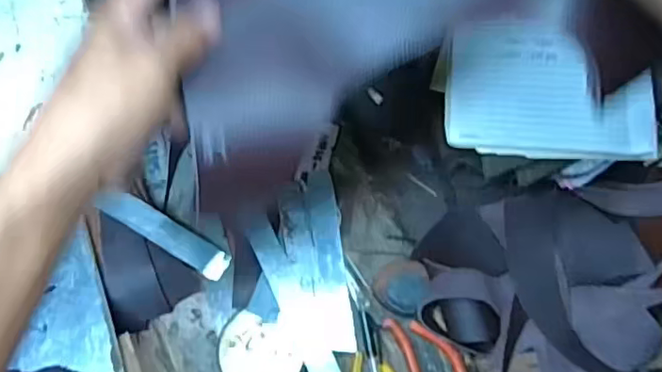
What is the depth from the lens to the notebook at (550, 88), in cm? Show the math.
Edges: (444, 89), (654, 93)
Physical span across the line of sight ≈ 16.4 cm
Span in the image = √((654 - 444)² + (93 - 89)²) = 210 px
Focal length ≈ 570 px
Depth = focal length × physical span / span in the image = 570 × 16.4 / 210 = 44.5 cm
